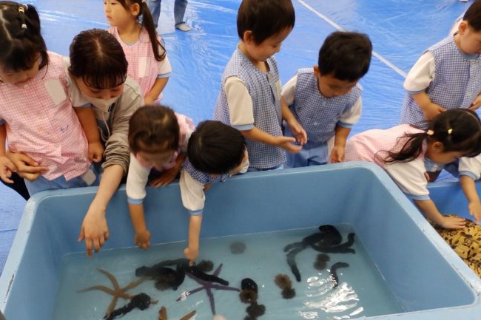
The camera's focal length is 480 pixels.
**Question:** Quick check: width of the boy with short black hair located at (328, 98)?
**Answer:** Around 0.28m across.

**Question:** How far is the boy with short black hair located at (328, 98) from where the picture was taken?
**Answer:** Depth: 1.67m.

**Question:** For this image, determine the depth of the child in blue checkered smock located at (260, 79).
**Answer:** Approximately 1.58m.

